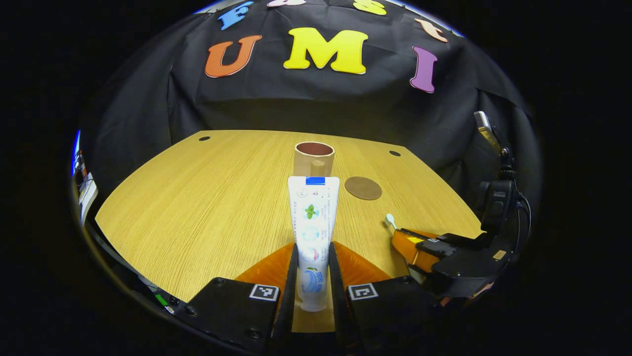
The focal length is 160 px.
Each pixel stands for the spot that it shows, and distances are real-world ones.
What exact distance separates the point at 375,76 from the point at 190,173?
763 millimetres

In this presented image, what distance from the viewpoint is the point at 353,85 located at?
1.712ft

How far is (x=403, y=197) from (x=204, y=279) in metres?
0.425

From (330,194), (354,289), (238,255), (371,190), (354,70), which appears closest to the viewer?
(354,289)

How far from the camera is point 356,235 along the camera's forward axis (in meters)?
0.235

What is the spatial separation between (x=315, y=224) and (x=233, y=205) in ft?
0.652

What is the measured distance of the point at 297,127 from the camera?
657mm

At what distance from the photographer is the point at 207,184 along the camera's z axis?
0.973 ft

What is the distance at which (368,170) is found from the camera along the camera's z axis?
42.4 cm

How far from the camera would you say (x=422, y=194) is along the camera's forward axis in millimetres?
351

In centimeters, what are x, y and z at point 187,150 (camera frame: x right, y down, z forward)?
(-47.3, -13.4, 43.6)

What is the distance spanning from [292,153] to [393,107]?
505 mm

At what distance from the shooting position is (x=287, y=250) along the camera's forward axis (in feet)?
0.410

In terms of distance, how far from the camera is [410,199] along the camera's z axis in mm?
330

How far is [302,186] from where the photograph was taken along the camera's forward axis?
4.80 inches

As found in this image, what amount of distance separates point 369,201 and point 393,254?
0.138 metres

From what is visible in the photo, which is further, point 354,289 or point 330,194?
point 330,194

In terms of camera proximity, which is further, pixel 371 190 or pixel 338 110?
pixel 338 110

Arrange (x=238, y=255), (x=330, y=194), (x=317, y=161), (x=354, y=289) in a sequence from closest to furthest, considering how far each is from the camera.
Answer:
(x=354, y=289) < (x=330, y=194) < (x=238, y=255) < (x=317, y=161)

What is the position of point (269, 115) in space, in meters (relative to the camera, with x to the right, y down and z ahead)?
(-0.198, -0.332, 0.617)

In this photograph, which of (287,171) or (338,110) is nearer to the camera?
(287,171)

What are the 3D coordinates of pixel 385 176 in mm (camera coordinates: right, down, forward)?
(198, -18, 409)

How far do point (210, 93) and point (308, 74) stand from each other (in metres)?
0.476
